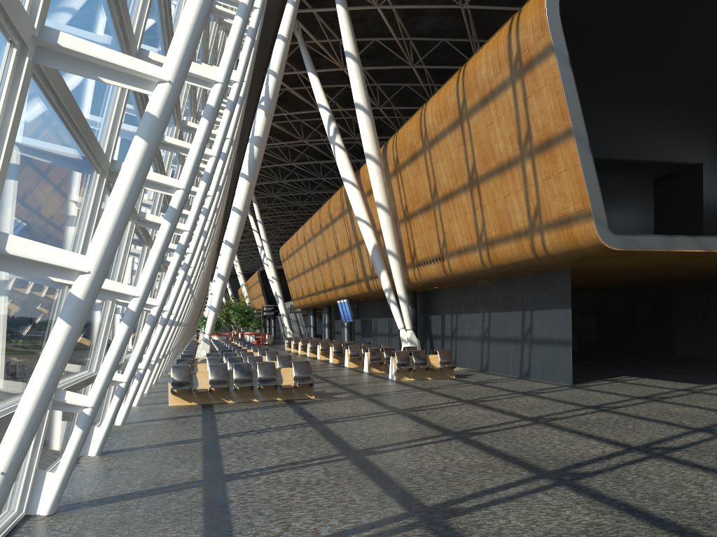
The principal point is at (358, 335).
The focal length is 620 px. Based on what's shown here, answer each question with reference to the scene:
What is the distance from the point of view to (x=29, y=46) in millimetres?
3181

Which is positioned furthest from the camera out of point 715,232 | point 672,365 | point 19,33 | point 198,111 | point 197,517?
point 672,365

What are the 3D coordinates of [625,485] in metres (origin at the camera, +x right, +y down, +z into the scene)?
(2.73, 1.54, 6.31)

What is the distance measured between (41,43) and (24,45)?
10cm

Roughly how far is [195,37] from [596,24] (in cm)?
1314

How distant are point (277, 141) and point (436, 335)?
32.7m

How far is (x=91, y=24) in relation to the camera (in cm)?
446

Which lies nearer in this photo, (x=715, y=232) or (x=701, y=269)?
(x=701, y=269)

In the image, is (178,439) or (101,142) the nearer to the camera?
(101,142)

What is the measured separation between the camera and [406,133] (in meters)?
19.4

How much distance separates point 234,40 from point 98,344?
4.32 metres

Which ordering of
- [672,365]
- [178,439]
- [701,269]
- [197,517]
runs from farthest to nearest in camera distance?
[672,365], [701,269], [178,439], [197,517]

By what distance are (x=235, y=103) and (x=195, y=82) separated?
2.83 metres

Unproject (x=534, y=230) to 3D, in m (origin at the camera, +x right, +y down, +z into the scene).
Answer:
(3.98, -2.38, 13.97)

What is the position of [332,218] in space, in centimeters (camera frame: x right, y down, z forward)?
(-132, -589, 3103)

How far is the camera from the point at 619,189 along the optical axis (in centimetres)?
2141

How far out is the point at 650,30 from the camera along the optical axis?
1425 cm

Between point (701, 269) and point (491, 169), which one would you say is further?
point (701, 269)

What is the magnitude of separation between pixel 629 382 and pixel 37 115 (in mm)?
15841

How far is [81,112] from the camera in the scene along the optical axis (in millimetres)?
4440

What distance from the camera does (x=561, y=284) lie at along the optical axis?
16383 millimetres

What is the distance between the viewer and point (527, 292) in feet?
59.3

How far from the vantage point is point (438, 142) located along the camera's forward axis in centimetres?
1735
